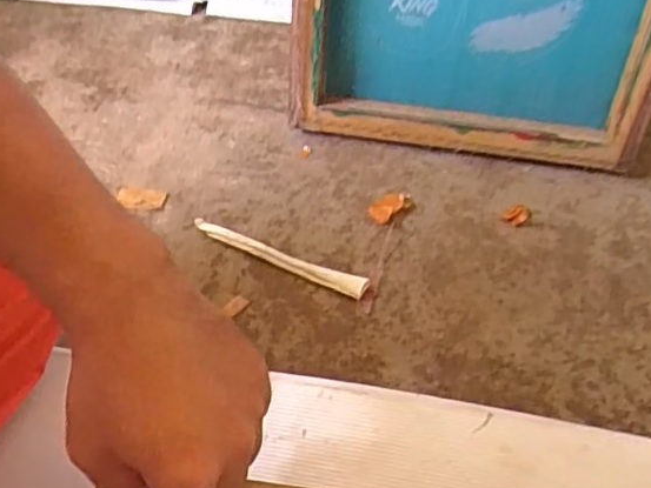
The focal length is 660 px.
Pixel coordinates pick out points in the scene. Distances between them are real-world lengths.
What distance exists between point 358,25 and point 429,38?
0.073 metres

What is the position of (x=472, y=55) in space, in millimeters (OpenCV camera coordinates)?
(144, -183, 647)

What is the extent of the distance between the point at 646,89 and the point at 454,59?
0.585ft

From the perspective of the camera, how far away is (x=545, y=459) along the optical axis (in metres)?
0.413

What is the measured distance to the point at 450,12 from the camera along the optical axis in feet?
2.075

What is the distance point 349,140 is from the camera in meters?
0.691

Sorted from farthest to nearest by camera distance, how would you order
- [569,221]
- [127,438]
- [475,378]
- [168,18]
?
[168,18] → [569,221] → [475,378] → [127,438]

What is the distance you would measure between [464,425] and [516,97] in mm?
363

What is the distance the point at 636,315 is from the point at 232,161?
40.9 centimetres

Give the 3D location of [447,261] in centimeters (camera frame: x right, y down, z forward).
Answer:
(11.2, 1.6, 60.0)

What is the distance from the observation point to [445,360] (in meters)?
0.538

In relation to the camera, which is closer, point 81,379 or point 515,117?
point 81,379

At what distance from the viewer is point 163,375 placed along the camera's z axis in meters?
0.301

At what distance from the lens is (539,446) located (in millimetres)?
419

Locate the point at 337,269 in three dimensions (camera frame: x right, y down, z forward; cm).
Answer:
(1.1, 2.3, 59.5)

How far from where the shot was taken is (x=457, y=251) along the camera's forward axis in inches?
23.99

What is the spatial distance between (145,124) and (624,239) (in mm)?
496

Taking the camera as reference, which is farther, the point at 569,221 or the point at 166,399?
the point at 569,221

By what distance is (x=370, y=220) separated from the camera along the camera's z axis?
0.630 metres

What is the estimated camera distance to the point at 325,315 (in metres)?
0.566

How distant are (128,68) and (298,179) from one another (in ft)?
0.876

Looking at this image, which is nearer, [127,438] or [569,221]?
[127,438]

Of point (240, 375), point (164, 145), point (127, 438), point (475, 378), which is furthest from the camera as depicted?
point (164, 145)
